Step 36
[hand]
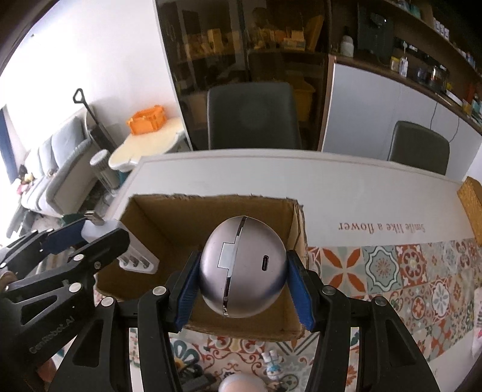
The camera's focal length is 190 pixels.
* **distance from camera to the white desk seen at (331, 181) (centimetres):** 42.4
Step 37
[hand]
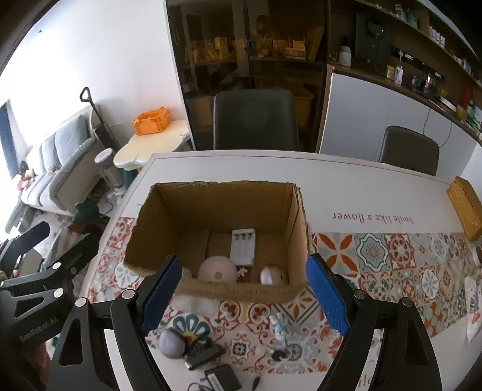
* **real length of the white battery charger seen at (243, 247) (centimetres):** 7.4
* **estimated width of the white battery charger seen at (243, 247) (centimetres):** 4.8
